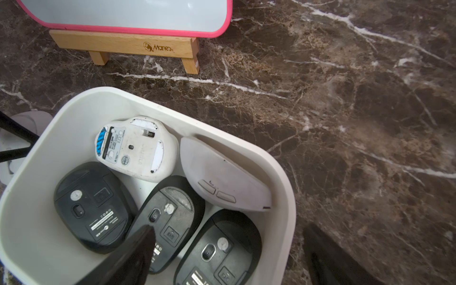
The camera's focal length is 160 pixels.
Measured left/right from the fingertips, the black mouse at (x=171, y=210) sits 0.056 meters left.
Measured left/right from the fingertips, the storage box at (x=43, y=254) sits 0.151 meters left.
Measured left/right from the fingertips, the wooden stand at (x=102, y=44) sits 0.160 meters left.
Viewed through the wrist-mounted camera, the storage box at (x=43, y=254) is displaced vertically from the gripper's boresight by 0.047 meters down.
The white mouse at (x=227, y=186) lies roughly 0.044 meters from the fingertips.
